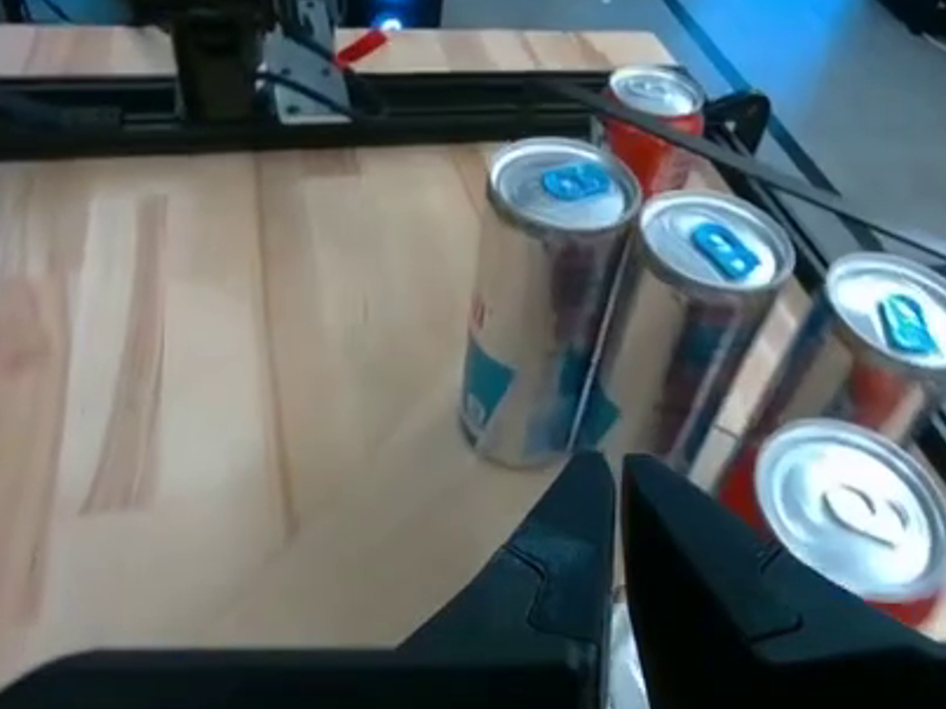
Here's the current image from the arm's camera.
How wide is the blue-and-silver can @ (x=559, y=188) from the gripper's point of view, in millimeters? Best guess: 50 millimeters.
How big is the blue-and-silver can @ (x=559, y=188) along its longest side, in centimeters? I'd put the blue-and-silver can @ (x=559, y=188) at 13.6 centimeters.
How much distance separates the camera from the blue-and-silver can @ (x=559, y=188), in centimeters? Its depth is about 25.8 centimeters.
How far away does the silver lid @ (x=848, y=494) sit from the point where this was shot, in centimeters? Approximately 20.4 centimeters.
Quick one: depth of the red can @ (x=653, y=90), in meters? Maybe 0.436 meters.
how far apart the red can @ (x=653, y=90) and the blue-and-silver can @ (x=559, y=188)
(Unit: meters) Somewhere around 0.210 meters.
